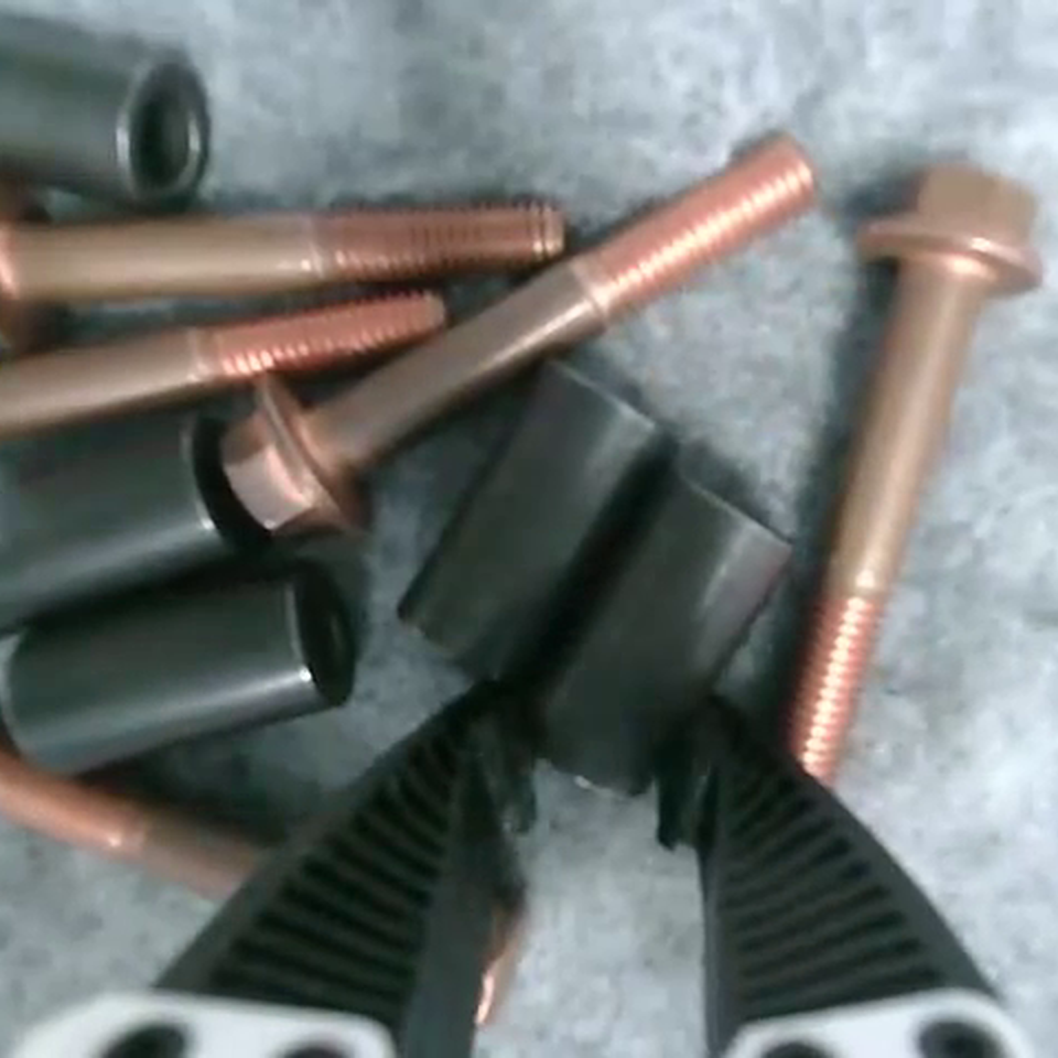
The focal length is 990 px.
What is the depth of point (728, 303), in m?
0.127
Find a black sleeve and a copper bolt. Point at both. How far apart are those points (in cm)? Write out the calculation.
Black sleeve: pixel (675, 607), depth ≈ 11.6 cm
Copper bolt: pixel (904, 441), depth ≈ 11.8 cm
Gap in the image plane ≈ 3.4 cm
Depth gap = 11.8 - 11.6 = 0.2 cm
Distance = sqrt(gap in the image plane^2 + depth gap^2) = sqrt(3.4^2 + 0.2^2) = 3.4 cm
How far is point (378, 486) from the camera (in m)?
0.131
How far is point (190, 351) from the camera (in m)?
0.119
